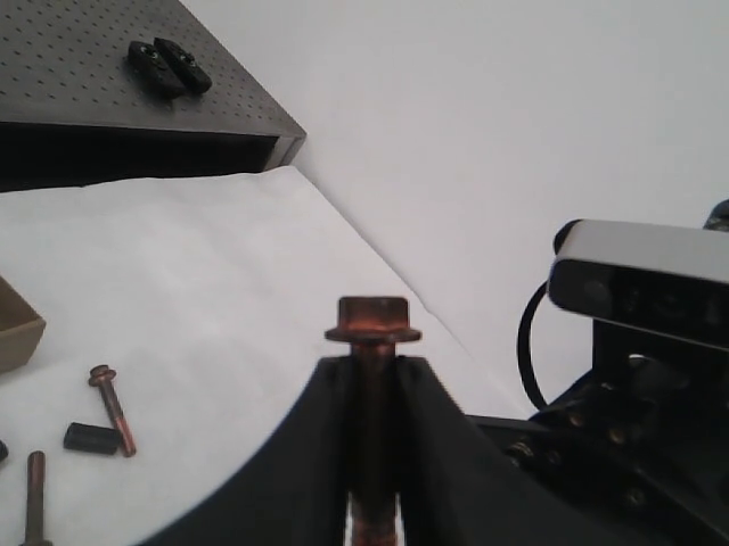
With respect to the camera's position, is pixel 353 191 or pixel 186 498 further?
pixel 353 191

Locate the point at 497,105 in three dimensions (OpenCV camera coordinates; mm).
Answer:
(172, -188, 737)

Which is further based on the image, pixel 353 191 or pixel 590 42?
pixel 353 191

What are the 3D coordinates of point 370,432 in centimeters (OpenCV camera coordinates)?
(0.1, 3.5, 10.6)

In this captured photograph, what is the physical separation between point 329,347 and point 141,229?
245 mm

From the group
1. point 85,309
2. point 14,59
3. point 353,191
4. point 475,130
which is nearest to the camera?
point 85,309

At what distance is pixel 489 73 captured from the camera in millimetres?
736

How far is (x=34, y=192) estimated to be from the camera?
1.833ft

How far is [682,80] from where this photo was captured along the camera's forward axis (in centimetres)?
62.2

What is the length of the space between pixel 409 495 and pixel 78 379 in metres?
0.43

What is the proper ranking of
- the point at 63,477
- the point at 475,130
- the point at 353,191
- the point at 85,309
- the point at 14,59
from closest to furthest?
the point at 63,477
the point at 85,309
the point at 14,59
the point at 475,130
the point at 353,191

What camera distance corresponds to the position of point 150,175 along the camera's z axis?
0.72 meters

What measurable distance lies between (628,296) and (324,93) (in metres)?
0.79

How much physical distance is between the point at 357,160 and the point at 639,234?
0.73m

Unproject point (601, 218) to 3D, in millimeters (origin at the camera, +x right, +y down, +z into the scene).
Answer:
(289, -37, 691)

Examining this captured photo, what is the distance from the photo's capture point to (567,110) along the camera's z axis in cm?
69.2

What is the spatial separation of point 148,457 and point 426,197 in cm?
51.5

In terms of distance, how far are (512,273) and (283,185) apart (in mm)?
360

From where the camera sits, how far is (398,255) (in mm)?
855

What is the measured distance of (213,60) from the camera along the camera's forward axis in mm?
904

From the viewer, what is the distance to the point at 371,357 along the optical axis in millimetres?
108

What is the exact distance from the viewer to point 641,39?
0.64 metres
